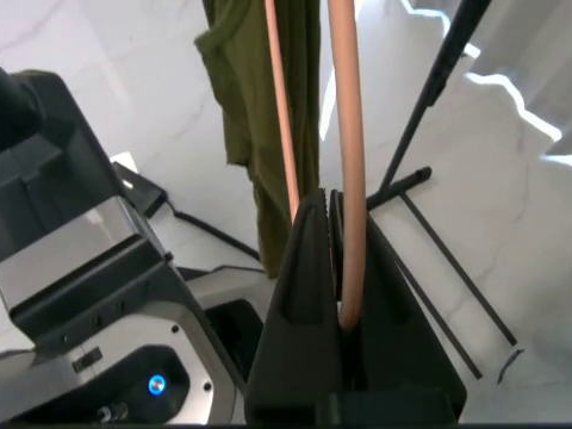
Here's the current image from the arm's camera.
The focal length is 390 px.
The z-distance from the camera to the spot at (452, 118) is 135.5 centimeters.
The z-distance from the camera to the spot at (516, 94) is 135.7 centimeters.
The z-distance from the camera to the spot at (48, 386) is 33.8 centimeters.
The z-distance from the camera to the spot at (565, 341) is 58.4 centimeters.
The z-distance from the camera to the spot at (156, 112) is 136.2 centimeters.
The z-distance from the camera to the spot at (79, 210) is 40.5 centimeters.
